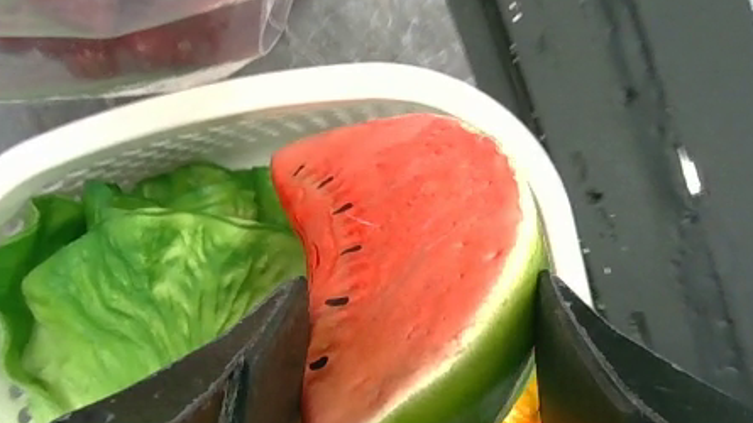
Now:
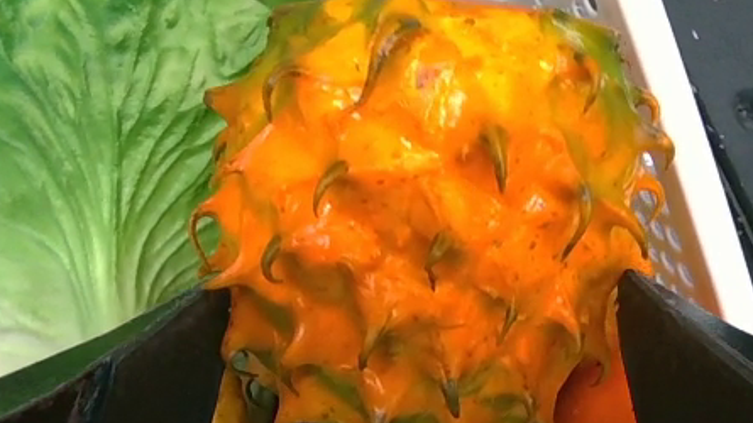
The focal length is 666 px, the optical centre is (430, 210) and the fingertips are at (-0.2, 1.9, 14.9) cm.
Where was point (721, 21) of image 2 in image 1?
[625, 265]
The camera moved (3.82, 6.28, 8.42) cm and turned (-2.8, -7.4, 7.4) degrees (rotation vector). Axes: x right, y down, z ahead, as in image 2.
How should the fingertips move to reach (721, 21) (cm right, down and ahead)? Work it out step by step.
Same point in image 1: (625, 265)
Lens distortion: small
With the camera's turn undone = (625, 265) rotated by (2.8, 7.4, -7.4) degrees = (726, 202)
Parallax in y = 202 - 21 = 181 px
Pixels from centre = 202 - 210 = -8 px
Depth = (focal length · move down - pixels from centre · move ahead) / parallax = (666 · 6.28 - (-8) · 8.42) / 181 = (4182.48 - (-67.36)) / 181 = 4249.84 / 181 = 23.5 cm
Right of the camera ≈ 10.4 cm
Down from the camera ≈ -6.8 cm
From the fingertips = (right, down, depth) - fingertips = (10.4, -6.8, 23.5) - (-0.2, 1.9, 14.9) = (10.6, -8.7, 8.6) cm
Is that point where the fingertips would close? no
